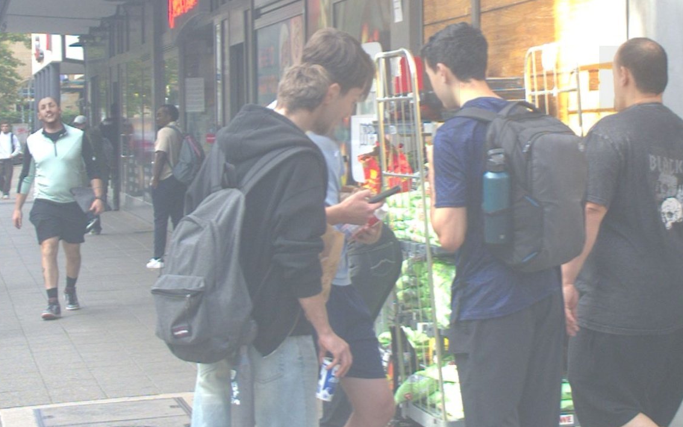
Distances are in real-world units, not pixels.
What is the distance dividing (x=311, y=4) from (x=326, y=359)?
35.9 feet

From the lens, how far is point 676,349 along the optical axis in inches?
263

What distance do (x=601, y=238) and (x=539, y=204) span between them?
9.5 inches

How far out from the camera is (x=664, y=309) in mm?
6664

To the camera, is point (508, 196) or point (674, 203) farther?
point (674, 203)

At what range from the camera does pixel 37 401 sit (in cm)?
1146

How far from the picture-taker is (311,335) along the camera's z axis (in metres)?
6.21

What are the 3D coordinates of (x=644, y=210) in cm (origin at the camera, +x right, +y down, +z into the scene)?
(98, -1, 671)

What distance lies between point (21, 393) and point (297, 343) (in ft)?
19.2

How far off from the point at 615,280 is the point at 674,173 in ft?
1.29

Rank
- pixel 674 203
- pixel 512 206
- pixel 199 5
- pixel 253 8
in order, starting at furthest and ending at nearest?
pixel 199 5
pixel 253 8
pixel 674 203
pixel 512 206

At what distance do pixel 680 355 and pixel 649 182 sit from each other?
0.56m

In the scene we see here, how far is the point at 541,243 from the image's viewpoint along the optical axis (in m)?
6.02

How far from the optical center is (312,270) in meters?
6.09

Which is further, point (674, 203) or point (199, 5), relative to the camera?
point (199, 5)

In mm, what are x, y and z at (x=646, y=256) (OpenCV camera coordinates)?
(982, 138, 6702)

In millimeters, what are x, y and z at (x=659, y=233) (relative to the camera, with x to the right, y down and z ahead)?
(1020, 66, 6689)

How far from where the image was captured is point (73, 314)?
16.3m

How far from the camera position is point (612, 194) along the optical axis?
6.53 metres

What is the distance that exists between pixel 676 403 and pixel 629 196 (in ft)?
2.27

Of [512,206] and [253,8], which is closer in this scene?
[512,206]

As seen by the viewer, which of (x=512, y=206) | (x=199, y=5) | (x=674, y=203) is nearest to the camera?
(x=512, y=206)

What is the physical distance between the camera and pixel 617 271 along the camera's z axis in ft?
22.2
